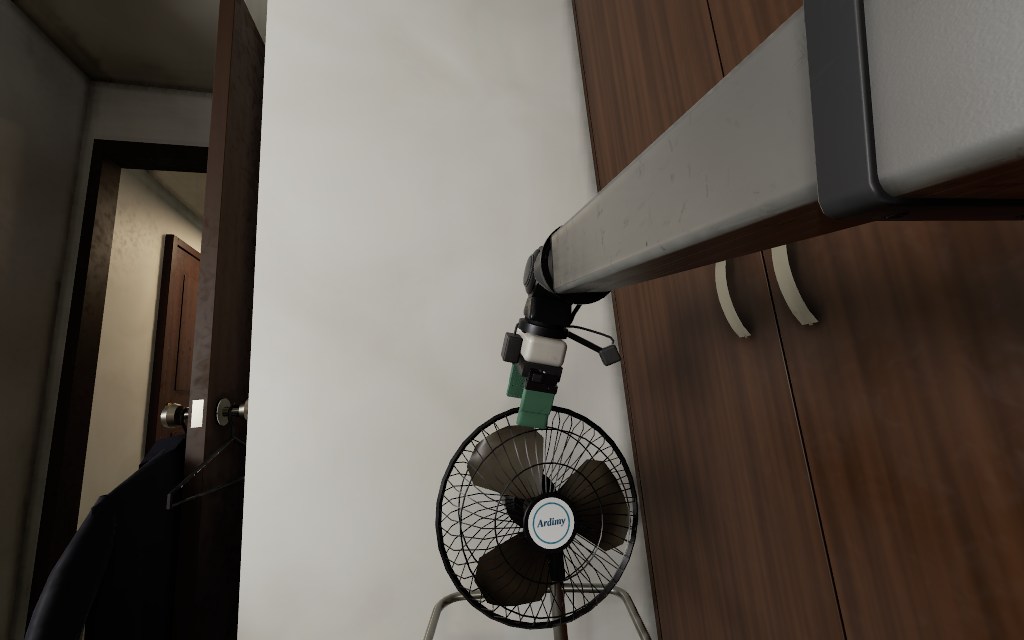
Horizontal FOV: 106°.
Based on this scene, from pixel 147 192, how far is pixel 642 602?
122.16 inches

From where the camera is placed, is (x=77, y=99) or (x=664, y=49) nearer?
(x=664, y=49)

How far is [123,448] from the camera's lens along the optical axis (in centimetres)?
199.9

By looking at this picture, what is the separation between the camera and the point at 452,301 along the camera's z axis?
34.39 inches

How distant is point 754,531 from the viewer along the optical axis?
0.58 metres

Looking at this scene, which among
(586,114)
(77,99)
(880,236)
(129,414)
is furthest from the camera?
(129,414)

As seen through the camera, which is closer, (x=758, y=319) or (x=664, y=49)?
(x=758, y=319)

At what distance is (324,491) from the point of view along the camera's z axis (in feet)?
2.41

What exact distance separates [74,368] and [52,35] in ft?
4.07

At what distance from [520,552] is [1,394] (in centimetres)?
179.9

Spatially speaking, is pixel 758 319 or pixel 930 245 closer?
pixel 930 245

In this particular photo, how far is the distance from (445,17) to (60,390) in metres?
1.84

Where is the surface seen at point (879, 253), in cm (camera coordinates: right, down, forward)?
(40.0, -7.2, 42.0)

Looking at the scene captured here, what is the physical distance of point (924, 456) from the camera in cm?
38.8

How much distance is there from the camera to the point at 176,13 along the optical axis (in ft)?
4.57

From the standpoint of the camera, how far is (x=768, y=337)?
0.55 metres

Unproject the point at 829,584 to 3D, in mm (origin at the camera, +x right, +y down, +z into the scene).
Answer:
(396, 330, 481)

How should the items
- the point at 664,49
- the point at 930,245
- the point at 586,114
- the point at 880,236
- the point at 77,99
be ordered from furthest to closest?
the point at 77,99, the point at 586,114, the point at 664,49, the point at 880,236, the point at 930,245

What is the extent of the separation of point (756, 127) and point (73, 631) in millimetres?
975

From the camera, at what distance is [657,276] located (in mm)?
314

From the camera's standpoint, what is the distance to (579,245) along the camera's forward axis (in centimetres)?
33.6

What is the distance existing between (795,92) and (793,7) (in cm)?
56.8

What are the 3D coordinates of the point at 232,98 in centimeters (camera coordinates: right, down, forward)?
(-71.0, -56.3, 98.0)
